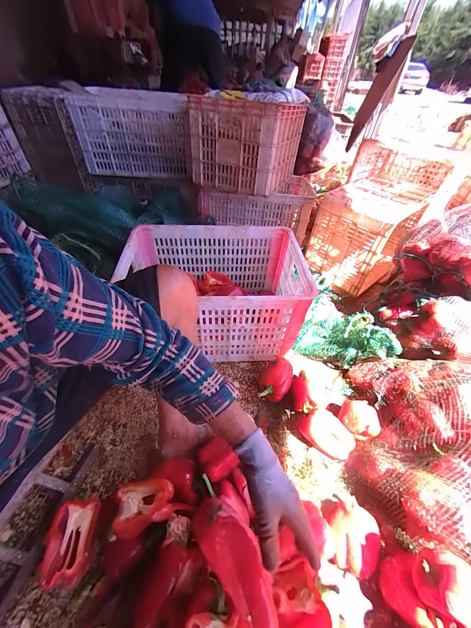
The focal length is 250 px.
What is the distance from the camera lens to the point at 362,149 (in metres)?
1.000

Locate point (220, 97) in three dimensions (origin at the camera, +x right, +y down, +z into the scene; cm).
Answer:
(-5.0, -72.6, 82.8)

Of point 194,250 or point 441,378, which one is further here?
point 194,250

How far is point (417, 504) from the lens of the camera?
0.453m

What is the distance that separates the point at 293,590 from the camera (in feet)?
1.392

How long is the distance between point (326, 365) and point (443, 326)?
331 mm

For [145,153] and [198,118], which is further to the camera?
[145,153]

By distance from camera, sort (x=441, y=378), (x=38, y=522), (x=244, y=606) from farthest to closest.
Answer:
(x=441, y=378) > (x=38, y=522) > (x=244, y=606)

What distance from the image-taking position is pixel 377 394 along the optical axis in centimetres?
66.1

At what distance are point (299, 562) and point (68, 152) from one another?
2.002 meters

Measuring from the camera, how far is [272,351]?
801 mm

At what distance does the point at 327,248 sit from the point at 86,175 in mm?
1486

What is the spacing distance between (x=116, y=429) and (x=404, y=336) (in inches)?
33.85

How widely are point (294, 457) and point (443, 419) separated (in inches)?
13.19

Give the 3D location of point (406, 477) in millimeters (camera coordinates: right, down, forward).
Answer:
(334, 320, 483)

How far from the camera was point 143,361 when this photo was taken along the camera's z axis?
1.037 feet

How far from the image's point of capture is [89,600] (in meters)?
0.447

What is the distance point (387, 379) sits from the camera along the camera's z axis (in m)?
0.662

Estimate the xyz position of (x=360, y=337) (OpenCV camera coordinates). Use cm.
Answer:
(38.9, 7.4, 76.8)

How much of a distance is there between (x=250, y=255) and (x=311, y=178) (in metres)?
0.921

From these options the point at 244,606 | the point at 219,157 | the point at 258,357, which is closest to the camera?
the point at 244,606

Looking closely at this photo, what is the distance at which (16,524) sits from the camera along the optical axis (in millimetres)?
504

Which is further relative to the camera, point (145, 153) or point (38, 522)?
point (145, 153)
